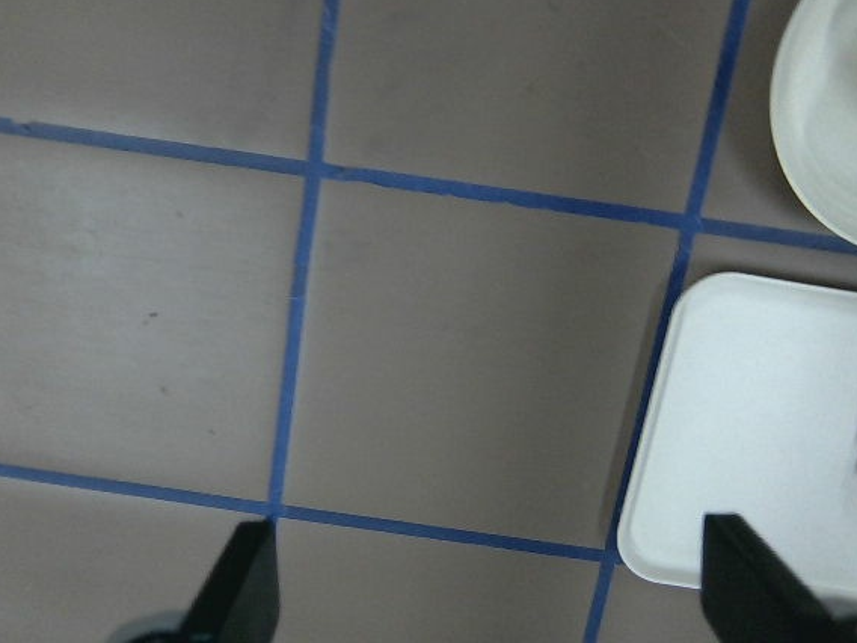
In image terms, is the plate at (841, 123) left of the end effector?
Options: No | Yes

No

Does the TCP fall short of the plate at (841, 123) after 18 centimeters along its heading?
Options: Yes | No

Yes

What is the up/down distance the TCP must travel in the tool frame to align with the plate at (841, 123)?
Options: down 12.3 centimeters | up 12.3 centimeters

up 12.3 centimeters

